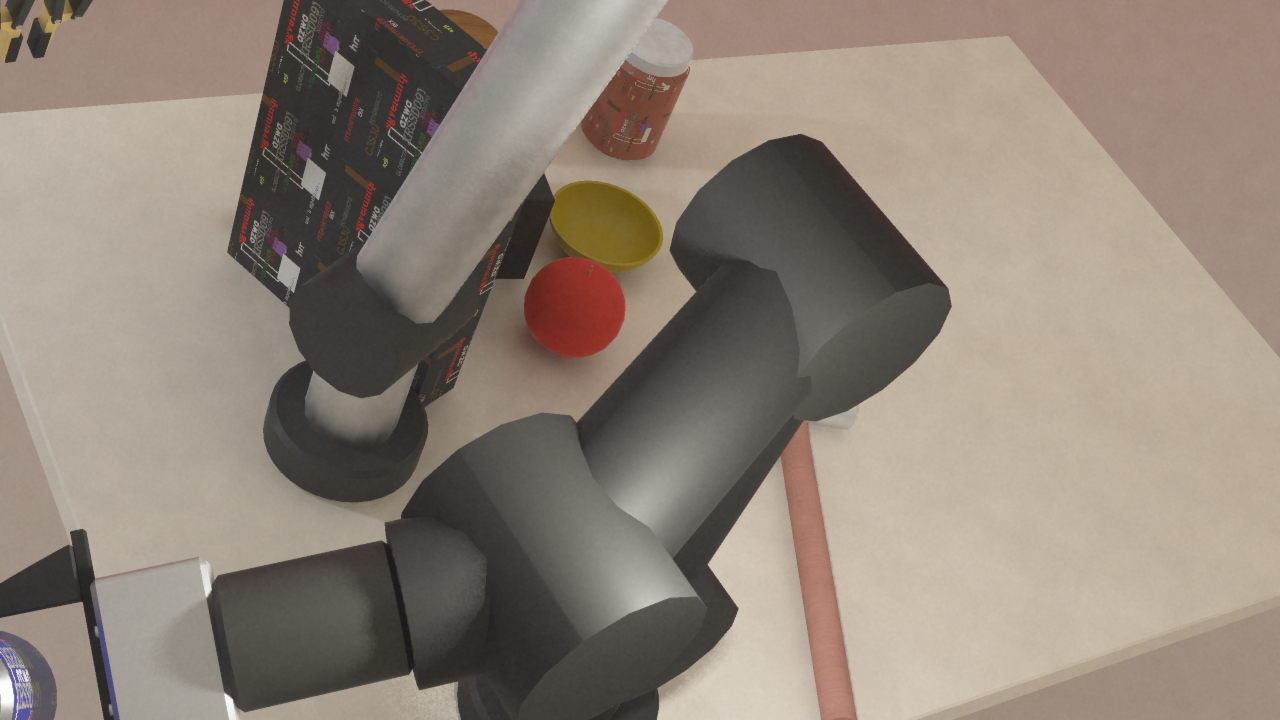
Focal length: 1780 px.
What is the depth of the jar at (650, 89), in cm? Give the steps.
True size: about 12.6 cm
Opposite edges: (605, 153), (688, 38)
Apparent size = sqrt((688 - 605)^2 + (153 - 38)^2) = 142 px
Distance from the camera = focal length * true size / apparent size = 1780 * 12.6 / 142 = 157.9 cm
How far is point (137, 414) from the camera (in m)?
1.247
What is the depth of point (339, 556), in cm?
79.1
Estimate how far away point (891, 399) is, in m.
1.511
